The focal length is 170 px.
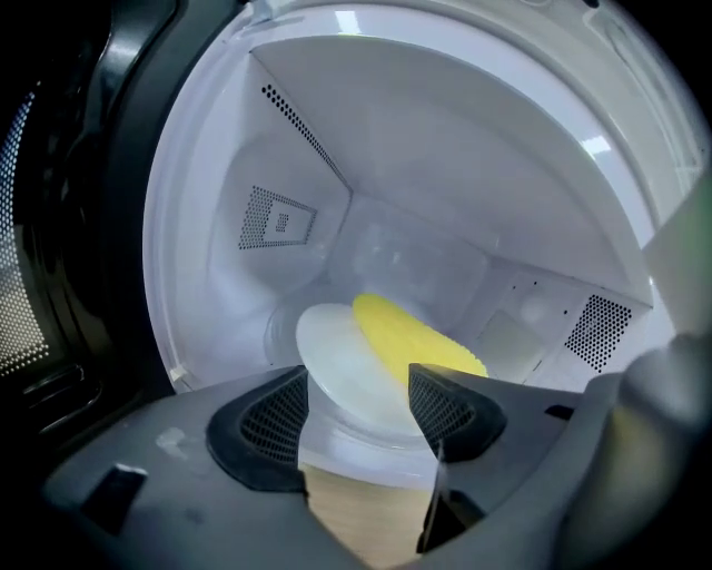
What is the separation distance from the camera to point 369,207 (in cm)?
27.9

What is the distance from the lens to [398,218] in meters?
0.276

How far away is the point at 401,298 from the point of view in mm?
301

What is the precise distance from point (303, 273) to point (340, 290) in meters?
0.076

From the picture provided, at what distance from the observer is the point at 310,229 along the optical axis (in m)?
0.221

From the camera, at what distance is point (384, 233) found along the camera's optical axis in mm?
287

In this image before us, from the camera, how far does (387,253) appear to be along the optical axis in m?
0.293

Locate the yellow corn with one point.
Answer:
(417, 340)

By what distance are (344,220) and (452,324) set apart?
10.85 inches

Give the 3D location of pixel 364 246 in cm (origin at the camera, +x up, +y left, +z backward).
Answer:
(6.6, -1.0, -29.6)

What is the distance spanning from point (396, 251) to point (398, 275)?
4.4cm

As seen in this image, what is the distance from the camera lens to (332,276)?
0.292 metres

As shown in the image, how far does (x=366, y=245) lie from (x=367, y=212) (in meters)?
0.059

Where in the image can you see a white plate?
(339,369)

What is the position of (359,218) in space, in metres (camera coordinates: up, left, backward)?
(0.115, -0.002, -0.287)

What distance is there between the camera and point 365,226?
28.9cm
